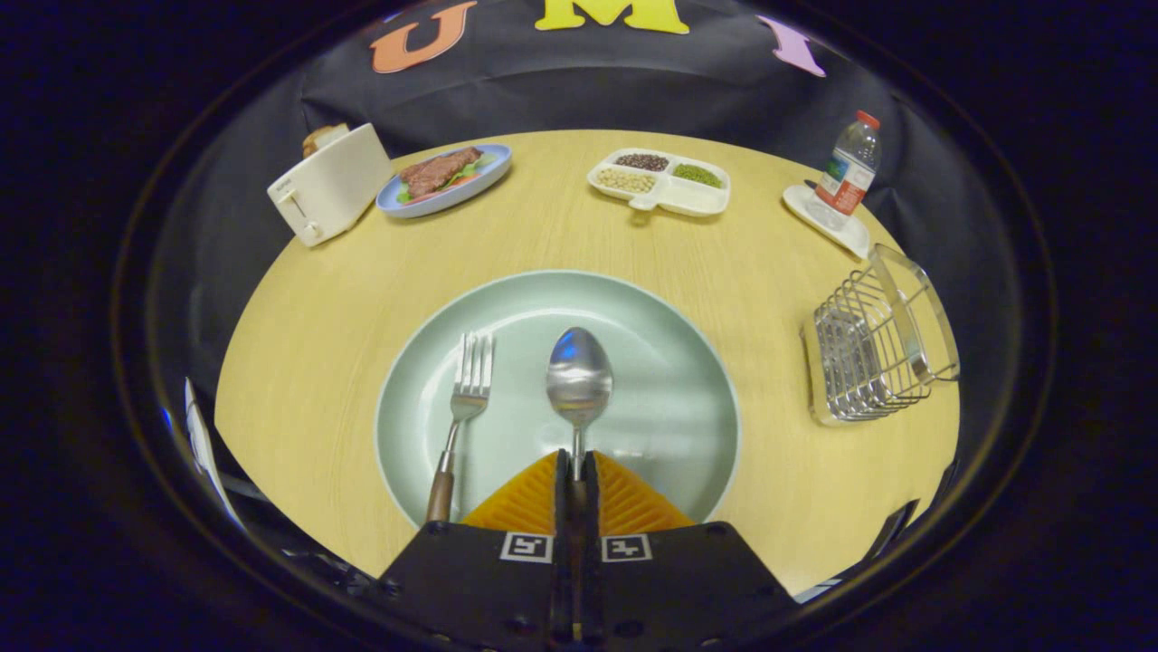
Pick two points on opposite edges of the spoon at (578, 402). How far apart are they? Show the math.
Real size ≈ 3.1 cm
Opposite edges: (555, 409), (610, 394)
Size in pixels = √((610 − 555)² + (409 − 394)²) = 57 px
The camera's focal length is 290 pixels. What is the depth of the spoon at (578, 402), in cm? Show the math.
Depth = focal length × real size ÷ size in pixels = 290 × 3.1 ÷ 57 = 15.8 cm
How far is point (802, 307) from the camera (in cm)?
20.5
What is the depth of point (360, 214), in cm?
28.1
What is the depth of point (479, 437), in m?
0.15
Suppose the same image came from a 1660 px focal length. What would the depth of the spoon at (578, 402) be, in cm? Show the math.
Depth = focal length × real size ÷ size in pixels = 1660 × 3.1 ÷ 57 = 90.3 cm
